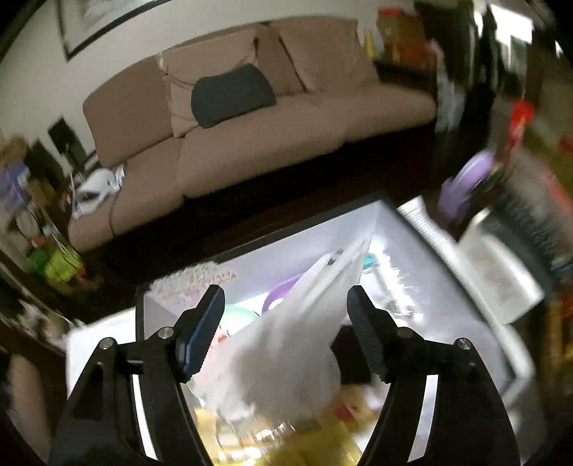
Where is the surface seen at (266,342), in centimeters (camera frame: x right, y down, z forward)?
(-1.4, 8.8, 15.8)

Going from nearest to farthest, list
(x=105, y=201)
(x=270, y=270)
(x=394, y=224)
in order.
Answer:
1. (x=394, y=224)
2. (x=270, y=270)
3. (x=105, y=201)

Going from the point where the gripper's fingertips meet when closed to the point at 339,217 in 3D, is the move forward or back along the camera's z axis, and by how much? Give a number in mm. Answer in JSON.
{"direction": "forward", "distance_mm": 89}

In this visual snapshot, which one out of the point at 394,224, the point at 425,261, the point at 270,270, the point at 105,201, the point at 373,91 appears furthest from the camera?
the point at 373,91

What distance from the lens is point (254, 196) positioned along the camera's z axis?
78.9 cm

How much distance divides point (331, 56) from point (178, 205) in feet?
3.647

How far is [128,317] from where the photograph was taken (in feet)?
0.913

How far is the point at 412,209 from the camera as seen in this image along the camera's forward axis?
0.299m

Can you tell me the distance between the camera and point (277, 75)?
0.965 m

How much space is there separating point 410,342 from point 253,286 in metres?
0.206

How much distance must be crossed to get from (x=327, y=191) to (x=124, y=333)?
802 mm

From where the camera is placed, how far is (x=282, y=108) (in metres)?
0.800

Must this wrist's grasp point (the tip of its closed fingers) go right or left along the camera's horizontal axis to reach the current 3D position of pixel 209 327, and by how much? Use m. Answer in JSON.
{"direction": "left", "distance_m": 0.033}

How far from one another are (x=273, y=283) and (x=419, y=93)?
1140mm

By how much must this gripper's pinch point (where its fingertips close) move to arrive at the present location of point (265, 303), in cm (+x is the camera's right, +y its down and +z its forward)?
(-2.1, 5.1, 11.9)

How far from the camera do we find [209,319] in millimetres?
90

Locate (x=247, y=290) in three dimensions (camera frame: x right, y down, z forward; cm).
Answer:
(-4.4, 7.1, 25.3)

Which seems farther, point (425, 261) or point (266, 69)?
point (266, 69)

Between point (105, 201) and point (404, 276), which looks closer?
point (404, 276)

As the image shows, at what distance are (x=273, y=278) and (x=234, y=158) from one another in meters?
0.528

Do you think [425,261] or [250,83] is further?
[250,83]

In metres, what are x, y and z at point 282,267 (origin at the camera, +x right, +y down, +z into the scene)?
(-0.002, 0.041, 0.243)

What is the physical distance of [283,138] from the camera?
0.686 meters

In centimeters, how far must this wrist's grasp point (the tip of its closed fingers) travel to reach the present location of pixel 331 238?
12.0

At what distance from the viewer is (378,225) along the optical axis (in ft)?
0.765

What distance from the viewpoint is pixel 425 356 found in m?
0.056

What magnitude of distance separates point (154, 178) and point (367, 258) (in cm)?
73.0
